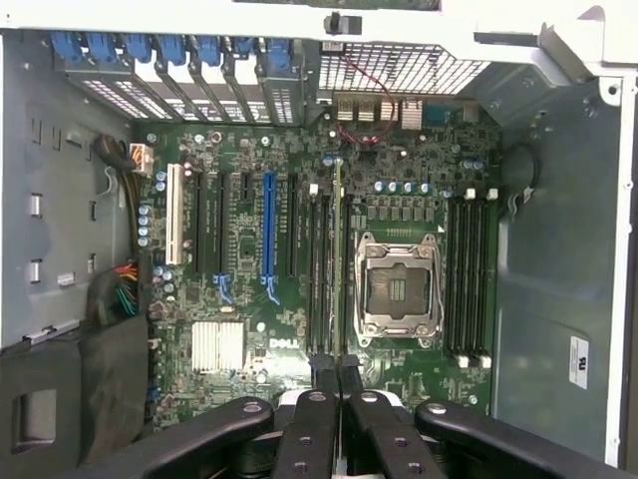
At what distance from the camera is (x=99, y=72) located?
240 millimetres

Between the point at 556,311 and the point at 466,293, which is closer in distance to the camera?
the point at 556,311

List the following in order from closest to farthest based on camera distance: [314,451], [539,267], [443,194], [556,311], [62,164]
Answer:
[314,451], [62,164], [556,311], [539,267], [443,194]

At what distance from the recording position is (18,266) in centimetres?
21.5

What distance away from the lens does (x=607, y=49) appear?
20.7cm

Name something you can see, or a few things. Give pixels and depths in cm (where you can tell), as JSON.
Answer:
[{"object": "CPU socket", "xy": [396, 283], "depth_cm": 35.5}, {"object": "ram", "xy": [337, 259]}]

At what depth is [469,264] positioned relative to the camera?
14.03 inches

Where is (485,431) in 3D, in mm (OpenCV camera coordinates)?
(39, 43, 90)

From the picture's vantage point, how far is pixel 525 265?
0.320 meters

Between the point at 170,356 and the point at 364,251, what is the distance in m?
0.198

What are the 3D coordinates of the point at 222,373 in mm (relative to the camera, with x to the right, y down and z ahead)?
(-86, 117, 354)

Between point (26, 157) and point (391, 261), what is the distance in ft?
0.891

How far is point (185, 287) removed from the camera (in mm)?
352

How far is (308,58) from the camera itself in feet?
0.844

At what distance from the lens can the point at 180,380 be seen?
0.353 metres

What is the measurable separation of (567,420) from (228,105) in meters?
0.326

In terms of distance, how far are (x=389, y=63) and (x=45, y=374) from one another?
282 mm

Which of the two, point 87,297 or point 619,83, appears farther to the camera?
point 87,297
